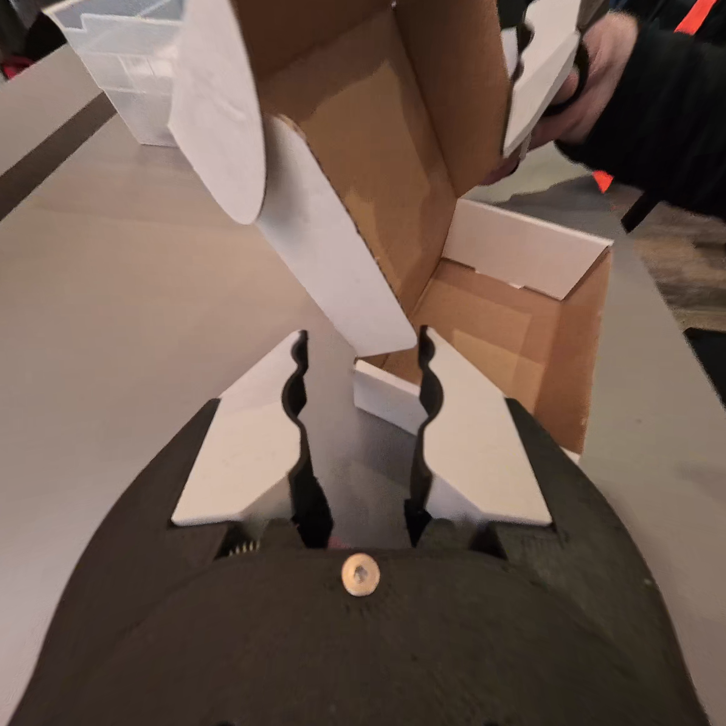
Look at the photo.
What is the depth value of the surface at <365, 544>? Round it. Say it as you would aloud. Sixteen centimetres.
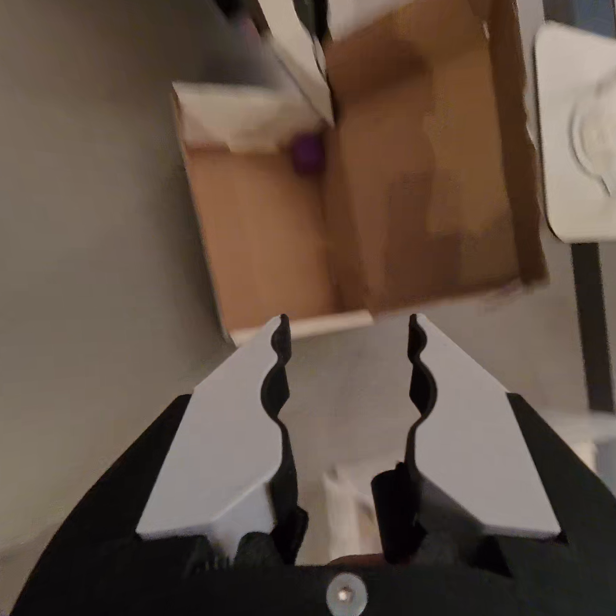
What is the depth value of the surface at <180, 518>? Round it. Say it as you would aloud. Six centimetres.
